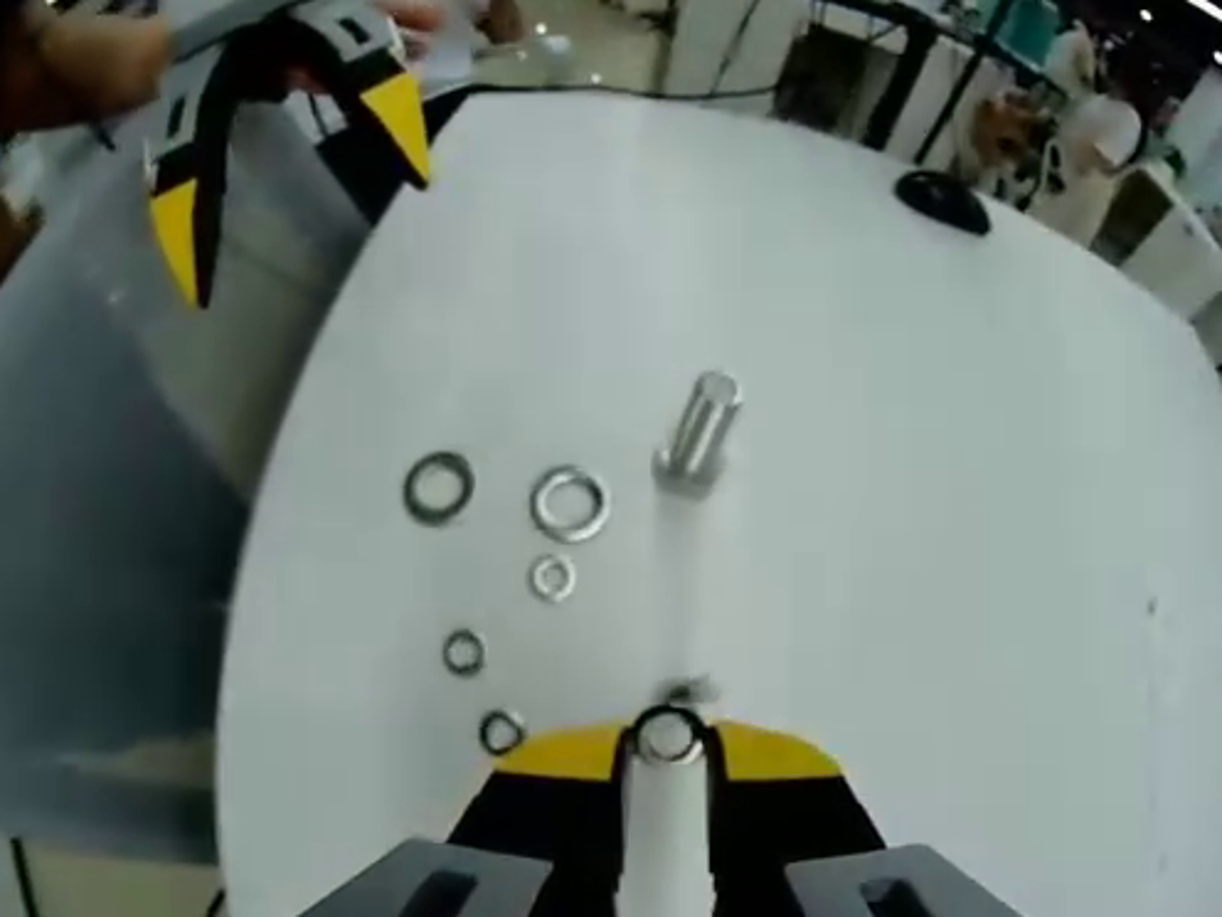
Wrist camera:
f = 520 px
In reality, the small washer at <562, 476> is 34 mm wide.
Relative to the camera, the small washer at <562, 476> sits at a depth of 234 mm.
